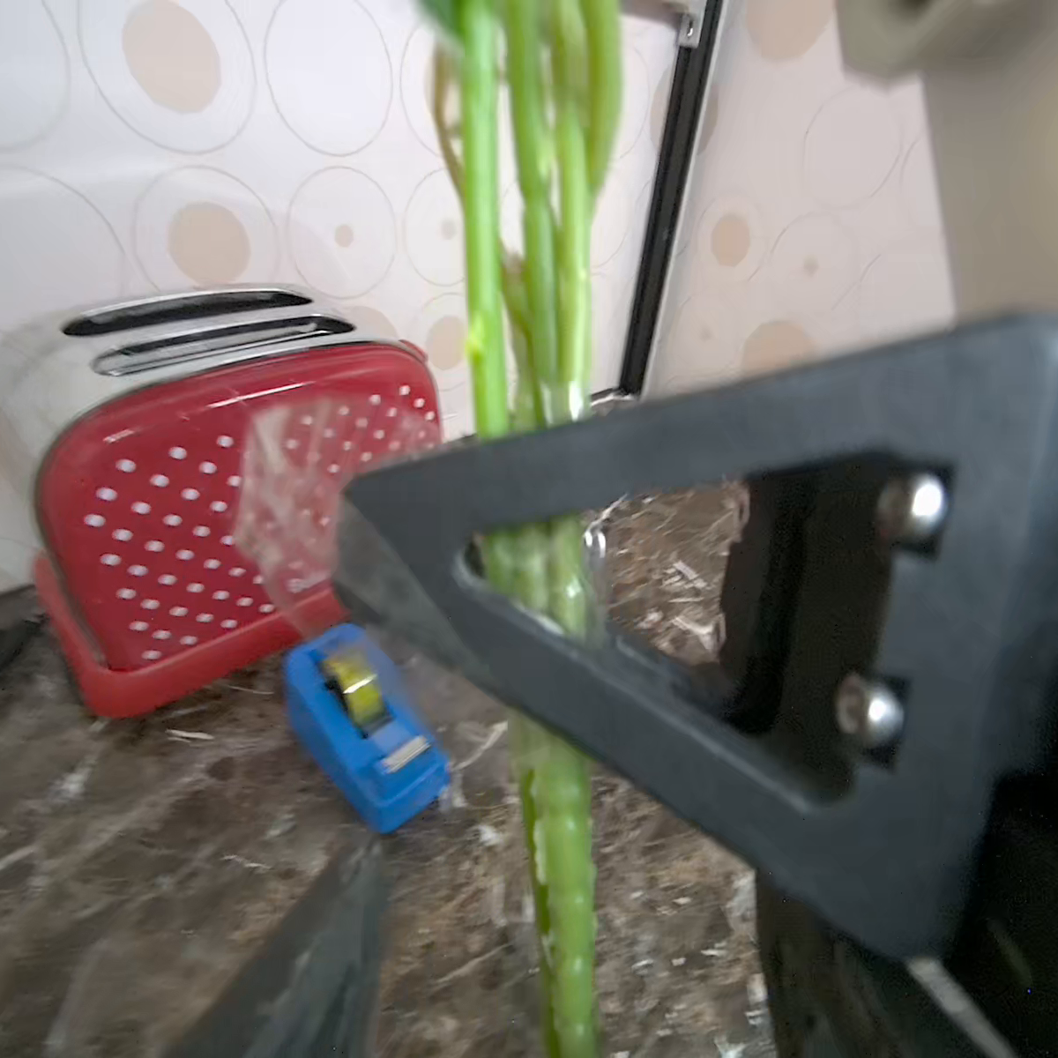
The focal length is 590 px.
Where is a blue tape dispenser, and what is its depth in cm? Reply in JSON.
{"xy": [362, 733], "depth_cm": 35.4}
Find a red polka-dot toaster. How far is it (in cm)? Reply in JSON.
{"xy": [128, 394], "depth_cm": 30.9}
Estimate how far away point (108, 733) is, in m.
0.372
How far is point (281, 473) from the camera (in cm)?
36.4
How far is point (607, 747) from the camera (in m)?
0.069
